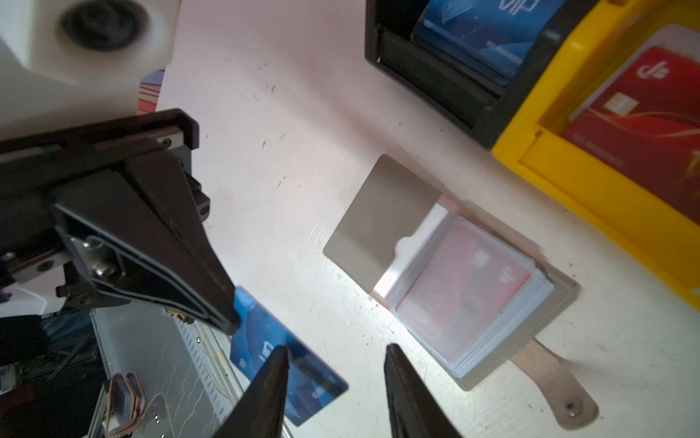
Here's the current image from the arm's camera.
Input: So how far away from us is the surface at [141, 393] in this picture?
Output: approximately 53.7cm
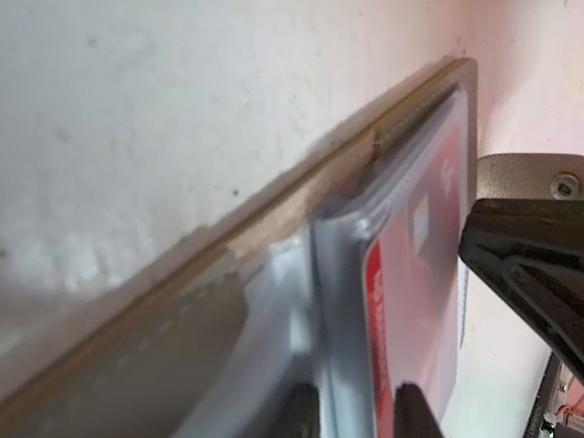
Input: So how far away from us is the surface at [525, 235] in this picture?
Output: approximately 12.8cm
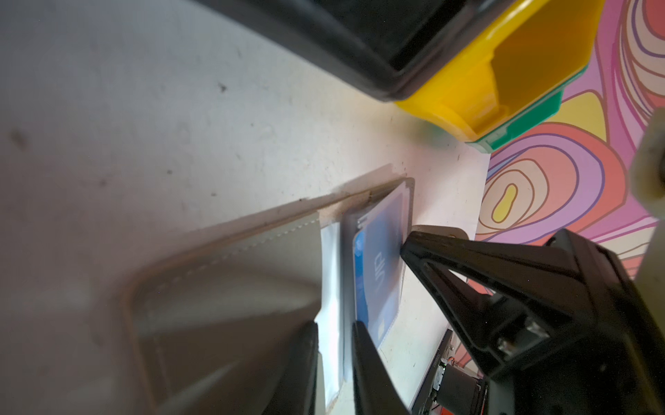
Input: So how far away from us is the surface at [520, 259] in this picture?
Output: approximately 11.9cm
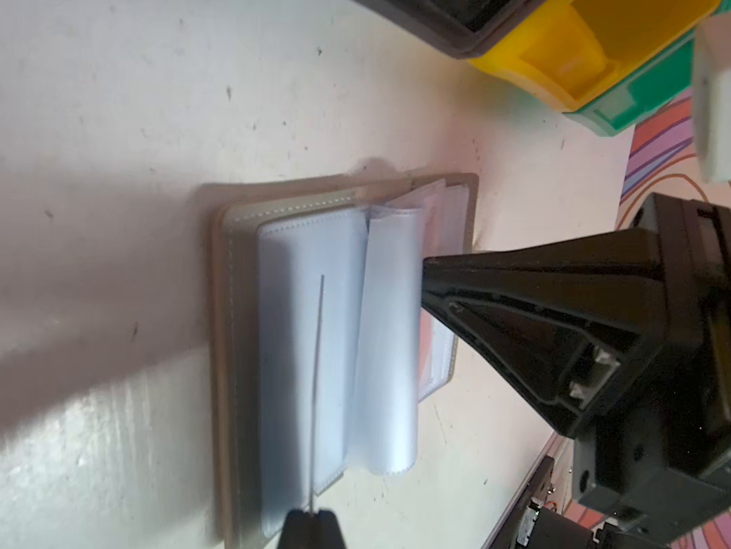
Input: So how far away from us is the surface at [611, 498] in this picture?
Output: approximately 16.8cm
